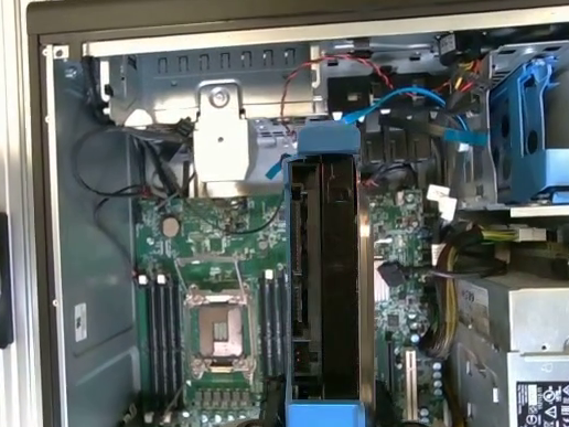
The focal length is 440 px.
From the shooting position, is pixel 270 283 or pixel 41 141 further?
pixel 270 283

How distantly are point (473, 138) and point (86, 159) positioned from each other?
1.014 ft

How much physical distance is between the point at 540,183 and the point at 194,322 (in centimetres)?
35.2

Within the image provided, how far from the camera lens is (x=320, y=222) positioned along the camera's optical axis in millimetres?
115

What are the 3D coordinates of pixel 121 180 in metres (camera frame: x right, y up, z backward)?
(-0.169, 0.034, -0.453)

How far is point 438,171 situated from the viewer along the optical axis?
0.409 metres

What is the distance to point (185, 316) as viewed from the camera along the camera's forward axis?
467 mm

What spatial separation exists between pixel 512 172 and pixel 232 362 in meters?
0.329

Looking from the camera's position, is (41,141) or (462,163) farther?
(462,163)

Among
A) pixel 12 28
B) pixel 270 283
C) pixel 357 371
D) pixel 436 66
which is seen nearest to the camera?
pixel 357 371

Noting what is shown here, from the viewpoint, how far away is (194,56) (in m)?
0.387

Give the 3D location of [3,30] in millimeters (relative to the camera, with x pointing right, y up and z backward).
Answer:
(-331, 216, -519)

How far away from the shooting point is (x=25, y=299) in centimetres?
50.7

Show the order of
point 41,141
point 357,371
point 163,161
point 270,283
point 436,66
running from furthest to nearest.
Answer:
point 163,161
point 270,283
point 436,66
point 41,141
point 357,371

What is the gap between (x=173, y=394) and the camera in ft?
1.516

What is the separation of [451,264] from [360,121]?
14.6 centimetres

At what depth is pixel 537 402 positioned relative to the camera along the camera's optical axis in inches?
11.46

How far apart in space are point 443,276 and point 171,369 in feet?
0.987

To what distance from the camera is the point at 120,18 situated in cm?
32.8

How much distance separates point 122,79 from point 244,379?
12.42 inches

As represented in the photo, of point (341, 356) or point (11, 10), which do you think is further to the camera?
point (11, 10)

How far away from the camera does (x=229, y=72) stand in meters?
0.386

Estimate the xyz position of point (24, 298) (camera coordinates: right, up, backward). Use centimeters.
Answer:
(-30.6, -10.0, -50.7)
